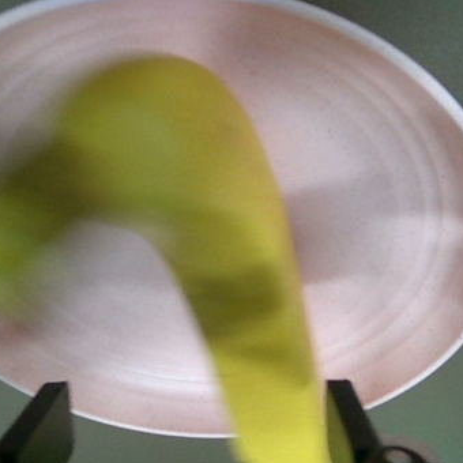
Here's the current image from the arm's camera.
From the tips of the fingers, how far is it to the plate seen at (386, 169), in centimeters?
The distance separating the plate seen at (386, 169) from the fingertips is 9.0 centimeters.
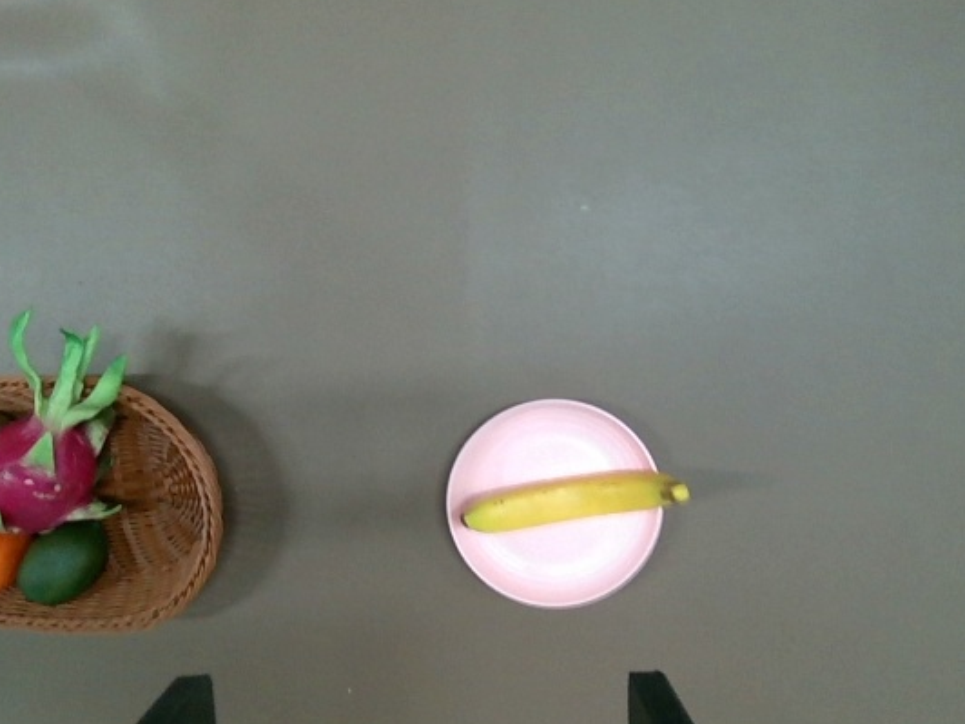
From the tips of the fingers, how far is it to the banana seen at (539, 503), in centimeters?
The distance separating the banana seen at (539, 503) from the fingertips is 44.9 centimeters.
